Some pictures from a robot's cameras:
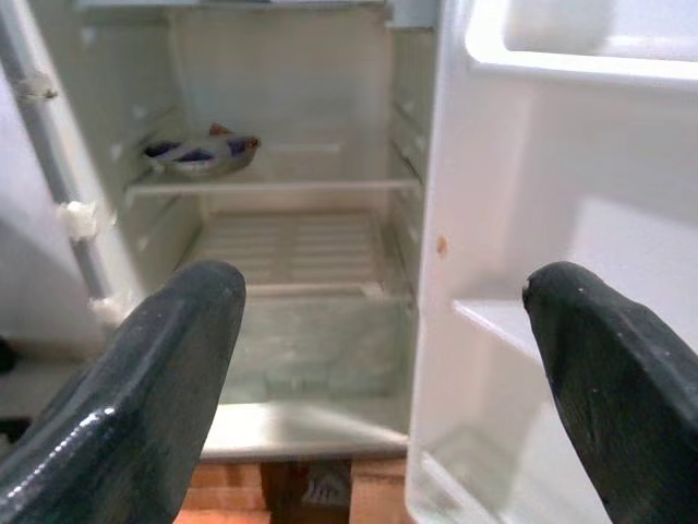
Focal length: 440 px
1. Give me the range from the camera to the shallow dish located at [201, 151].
23.1 inches.
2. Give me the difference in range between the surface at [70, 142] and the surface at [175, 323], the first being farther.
15.0 inches.
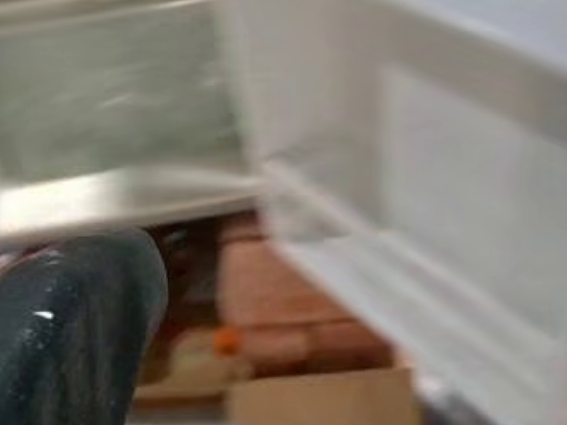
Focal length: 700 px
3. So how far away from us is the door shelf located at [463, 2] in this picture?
15.8 inches.
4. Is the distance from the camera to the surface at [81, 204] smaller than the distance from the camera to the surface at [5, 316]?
No.
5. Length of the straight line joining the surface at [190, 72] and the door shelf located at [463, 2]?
19.4 inches.
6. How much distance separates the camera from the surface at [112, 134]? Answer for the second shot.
35.0 inches.
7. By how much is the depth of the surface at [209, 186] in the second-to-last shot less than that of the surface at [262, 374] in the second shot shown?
14.0 inches.
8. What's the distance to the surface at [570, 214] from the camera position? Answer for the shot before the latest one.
13.0 inches.
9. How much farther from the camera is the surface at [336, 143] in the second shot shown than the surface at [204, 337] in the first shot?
22.7 inches.
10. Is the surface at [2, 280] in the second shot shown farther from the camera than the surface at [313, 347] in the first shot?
No.
